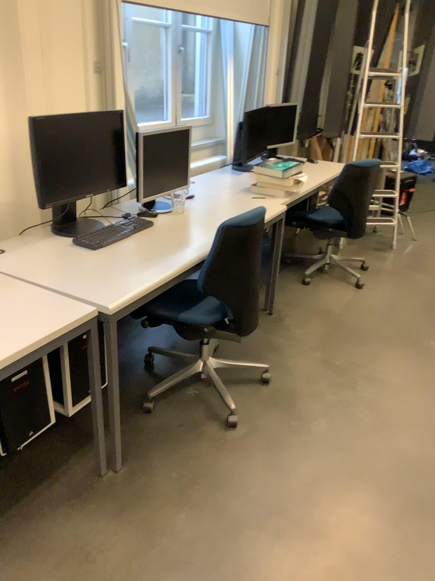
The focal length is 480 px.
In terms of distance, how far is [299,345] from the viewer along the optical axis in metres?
2.83

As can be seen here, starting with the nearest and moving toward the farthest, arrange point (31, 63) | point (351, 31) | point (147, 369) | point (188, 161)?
point (31, 63) → point (147, 369) → point (188, 161) → point (351, 31)

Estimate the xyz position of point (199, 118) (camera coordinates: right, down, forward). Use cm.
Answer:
(-17, -159, 461)

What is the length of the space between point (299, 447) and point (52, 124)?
5.49 ft

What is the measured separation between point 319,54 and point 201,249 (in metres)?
2.99

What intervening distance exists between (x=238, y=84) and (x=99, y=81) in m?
2.26

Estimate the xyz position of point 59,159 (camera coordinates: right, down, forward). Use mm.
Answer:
(-648, -514, 1972)

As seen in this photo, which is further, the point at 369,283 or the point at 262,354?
the point at 369,283

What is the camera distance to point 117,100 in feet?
8.29

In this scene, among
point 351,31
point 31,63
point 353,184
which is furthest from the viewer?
point 351,31

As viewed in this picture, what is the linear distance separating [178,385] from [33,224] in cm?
106

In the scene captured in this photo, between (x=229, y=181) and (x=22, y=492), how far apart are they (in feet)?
7.52

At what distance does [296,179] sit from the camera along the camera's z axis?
3.38m

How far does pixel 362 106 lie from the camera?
13.5 ft

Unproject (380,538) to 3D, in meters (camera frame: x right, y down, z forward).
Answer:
(0.57, 0.88, 1.67)

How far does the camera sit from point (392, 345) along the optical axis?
2854 mm

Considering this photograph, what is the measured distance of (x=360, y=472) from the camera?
194cm

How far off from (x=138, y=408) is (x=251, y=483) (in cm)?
65

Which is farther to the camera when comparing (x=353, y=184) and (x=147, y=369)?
(x=353, y=184)

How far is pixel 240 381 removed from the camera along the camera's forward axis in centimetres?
244

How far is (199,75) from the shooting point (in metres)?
4.46

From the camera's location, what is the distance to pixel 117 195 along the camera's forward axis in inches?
105

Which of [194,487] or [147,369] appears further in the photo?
[147,369]
